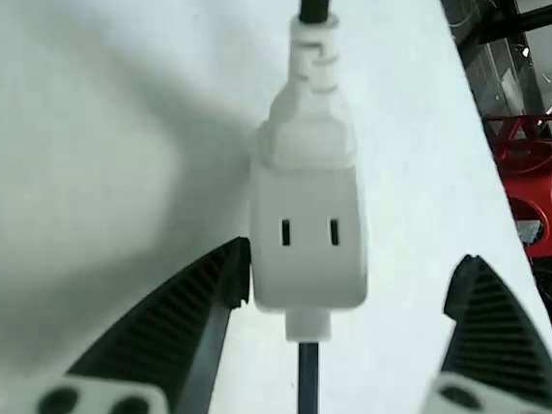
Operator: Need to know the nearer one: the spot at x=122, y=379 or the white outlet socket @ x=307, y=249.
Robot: The spot at x=122, y=379.
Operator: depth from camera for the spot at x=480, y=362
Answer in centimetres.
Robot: 8.5 centimetres.
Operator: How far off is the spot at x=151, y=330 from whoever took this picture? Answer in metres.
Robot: 0.092 metres.
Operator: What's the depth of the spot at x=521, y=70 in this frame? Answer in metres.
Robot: 1.638 metres.
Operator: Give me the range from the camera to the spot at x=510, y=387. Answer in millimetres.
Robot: 79 millimetres.
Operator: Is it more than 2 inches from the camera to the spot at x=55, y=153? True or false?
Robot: True.
